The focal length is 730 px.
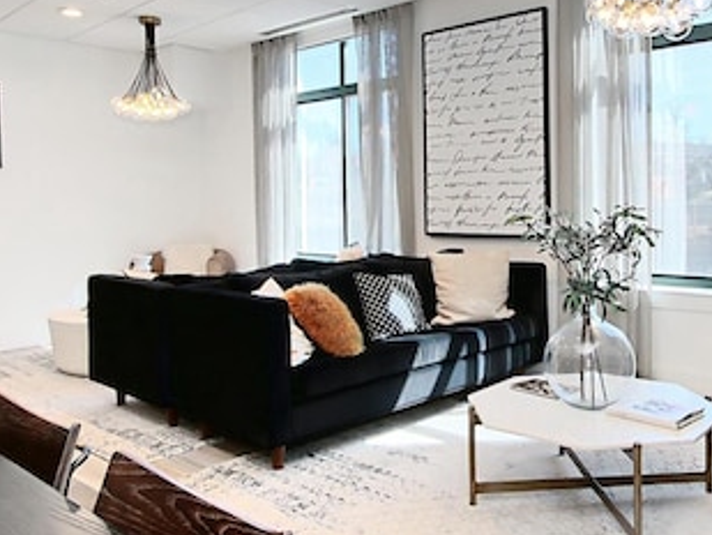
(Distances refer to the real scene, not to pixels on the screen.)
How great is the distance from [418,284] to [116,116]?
3.94 m

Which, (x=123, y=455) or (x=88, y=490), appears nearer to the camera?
(x=123, y=455)

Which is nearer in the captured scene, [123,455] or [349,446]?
[123,455]

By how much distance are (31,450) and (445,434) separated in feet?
8.80

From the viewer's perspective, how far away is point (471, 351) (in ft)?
14.5

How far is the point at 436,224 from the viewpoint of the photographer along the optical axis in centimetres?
576

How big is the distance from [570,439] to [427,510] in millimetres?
736

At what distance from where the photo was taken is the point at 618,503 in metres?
2.96

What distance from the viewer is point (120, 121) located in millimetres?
7422

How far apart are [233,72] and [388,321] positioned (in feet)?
13.9

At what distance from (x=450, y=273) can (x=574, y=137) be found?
4.08 ft

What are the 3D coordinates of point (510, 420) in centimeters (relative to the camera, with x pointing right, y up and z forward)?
(62, -61, 290)

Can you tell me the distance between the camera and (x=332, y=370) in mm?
3706

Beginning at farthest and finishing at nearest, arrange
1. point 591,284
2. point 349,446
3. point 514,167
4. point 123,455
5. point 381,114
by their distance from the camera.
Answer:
point 381,114
point 514,167
point 349,446
point 591,284
point 123,455

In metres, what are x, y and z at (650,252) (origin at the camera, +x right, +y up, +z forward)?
(1.89, 0.10, 4.50)

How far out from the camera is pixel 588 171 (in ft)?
15.4

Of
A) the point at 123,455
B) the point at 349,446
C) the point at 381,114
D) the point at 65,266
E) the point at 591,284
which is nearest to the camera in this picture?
the point at 123,455

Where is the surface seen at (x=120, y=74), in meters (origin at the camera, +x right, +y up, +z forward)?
(-2.27, 1.90, 7.42)

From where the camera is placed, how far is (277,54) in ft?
23.4

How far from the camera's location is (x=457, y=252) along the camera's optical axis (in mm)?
5242

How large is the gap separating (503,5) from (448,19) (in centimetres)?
52

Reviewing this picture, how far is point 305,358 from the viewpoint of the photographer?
378cm

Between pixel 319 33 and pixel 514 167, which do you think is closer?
pixel 514 167
